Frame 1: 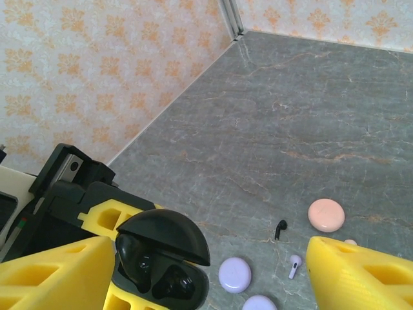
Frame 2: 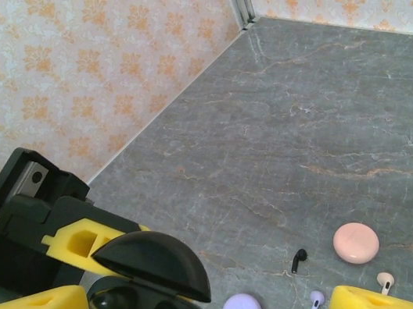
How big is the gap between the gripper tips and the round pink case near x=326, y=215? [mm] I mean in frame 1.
325
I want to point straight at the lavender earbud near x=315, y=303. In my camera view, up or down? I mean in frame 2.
down
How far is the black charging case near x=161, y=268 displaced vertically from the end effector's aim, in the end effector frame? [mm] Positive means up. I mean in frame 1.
-28
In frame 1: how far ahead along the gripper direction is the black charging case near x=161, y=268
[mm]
14
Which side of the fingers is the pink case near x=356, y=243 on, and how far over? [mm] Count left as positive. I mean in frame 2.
-175
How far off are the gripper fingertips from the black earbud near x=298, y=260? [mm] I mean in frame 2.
322
